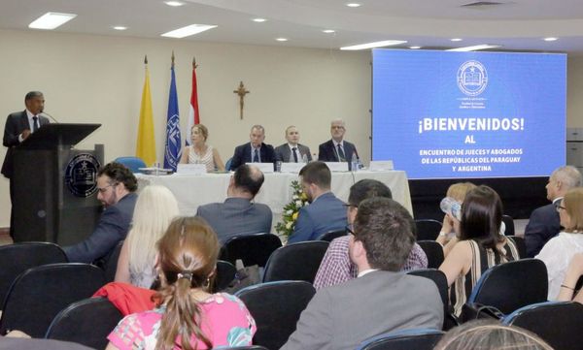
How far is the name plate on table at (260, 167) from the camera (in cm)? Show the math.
Endpoints: (245, 163), (273, 164)
True span ≈ 29.8 cm
Span in pixels = √((273 − 245)² + (164 − 163)²) = 28 px
Focal length ≈ 770 px
Distance = focal length × true span / span in pixels = 770 × 29.8 / 28 = 819.5 cm
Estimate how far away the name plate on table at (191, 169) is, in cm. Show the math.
Endpoints: (176, 169), (206, 169)
True span ≈ 31.0 cm
Span in pixels = 206 − 176 = 30 px
Distance = focal length × true span / span in pixels = 770 × 31.0 / 30 = 795.7 cm
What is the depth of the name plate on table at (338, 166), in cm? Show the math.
Endpoints: (327, 165), (348, 166)
True span ≈ 23.5 cm
Span in pixels = √((348 − 327)² + (166 − 165)²) = 21 px
Distance = focal length × true span / span in pixels = 770 × 23.5 / 21 = 861.7 cm
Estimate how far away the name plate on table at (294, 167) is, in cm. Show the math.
Endpoints: (280, 163), (306, 164)
True span ≈ 27.1 cm
Span in pixels = √((306 − 280)² + (164 − 163)²) = 26 px
Distance = focal length × true span / span in pixels = 770 × 27.1 / 26 = 802.6 cm
